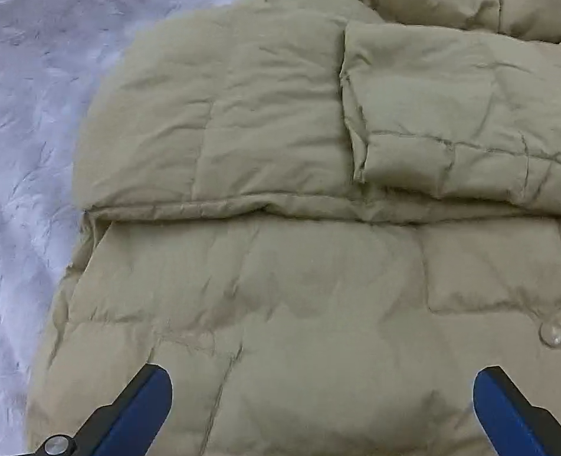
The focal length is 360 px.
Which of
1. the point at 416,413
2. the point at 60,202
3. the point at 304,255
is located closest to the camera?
the point at 416,413

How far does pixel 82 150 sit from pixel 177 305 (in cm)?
11.2

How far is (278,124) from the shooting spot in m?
0.184

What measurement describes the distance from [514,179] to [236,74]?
0.539 feet

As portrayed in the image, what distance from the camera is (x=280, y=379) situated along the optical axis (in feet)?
0.451

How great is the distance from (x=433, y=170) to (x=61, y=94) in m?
0.315

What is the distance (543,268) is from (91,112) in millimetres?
275

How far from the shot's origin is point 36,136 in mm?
259

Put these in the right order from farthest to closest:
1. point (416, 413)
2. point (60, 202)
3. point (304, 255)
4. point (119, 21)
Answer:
1. point (119, 21)
2. point (60, 202)
3. point (304, 255)
4. point (416, 413)

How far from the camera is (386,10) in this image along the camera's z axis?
0.244 m

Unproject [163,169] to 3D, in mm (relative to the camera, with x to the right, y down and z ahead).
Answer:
(-60, -30, 177)

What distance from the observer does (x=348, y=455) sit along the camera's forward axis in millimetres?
119

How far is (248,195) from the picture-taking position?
0.571 feet

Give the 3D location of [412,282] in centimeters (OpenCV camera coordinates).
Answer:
(6.1, 2.5, 16.0)

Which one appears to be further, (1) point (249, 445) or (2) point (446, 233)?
(2) point (446, 233)

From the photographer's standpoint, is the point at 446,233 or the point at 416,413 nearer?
the point at 416,413

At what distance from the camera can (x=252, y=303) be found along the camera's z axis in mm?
161

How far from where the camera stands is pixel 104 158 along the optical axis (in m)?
0.184

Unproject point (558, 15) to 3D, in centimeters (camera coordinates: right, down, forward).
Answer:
(22.5, -18.9, 19.9)

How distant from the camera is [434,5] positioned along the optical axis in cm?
22.3

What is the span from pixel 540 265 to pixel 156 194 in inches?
7.96

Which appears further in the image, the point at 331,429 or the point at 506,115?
the point at 506,115

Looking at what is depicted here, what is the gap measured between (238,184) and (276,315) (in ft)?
0.212
